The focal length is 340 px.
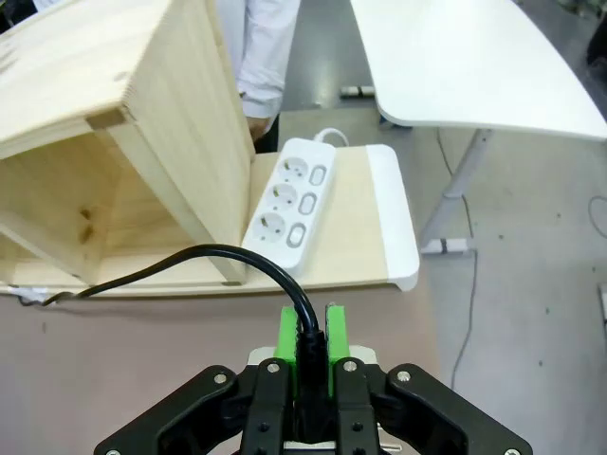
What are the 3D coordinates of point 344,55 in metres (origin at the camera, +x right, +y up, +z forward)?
(0.269, 1.192, 2.047)

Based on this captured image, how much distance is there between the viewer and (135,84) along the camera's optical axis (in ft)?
0.485

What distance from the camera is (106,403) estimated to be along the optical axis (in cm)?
38.4

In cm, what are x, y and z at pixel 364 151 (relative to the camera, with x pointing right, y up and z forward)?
(8.6, 12.0, 47.4)

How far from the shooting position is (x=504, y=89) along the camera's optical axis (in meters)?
0.624

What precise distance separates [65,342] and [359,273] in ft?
1.473

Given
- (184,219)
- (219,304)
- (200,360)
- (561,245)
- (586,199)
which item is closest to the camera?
(184,219)

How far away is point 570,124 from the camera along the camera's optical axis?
575 millimetres

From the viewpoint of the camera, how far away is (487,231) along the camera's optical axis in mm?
1434

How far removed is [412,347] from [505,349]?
1.109 m

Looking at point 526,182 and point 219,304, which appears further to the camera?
point 526,182

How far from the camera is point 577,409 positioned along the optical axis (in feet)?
3.370

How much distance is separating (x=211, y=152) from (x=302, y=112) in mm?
1668

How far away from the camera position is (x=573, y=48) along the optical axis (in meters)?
2.169

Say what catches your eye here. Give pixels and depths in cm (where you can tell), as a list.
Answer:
- white power strip (290,201): 40.2 cm
- white table (475,56): 67.9 cm
- cable (220,250)

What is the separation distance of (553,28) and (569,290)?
2832 millimetres

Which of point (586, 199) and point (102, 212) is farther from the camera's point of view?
point (586, 199)

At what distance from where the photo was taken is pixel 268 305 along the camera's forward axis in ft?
1.431
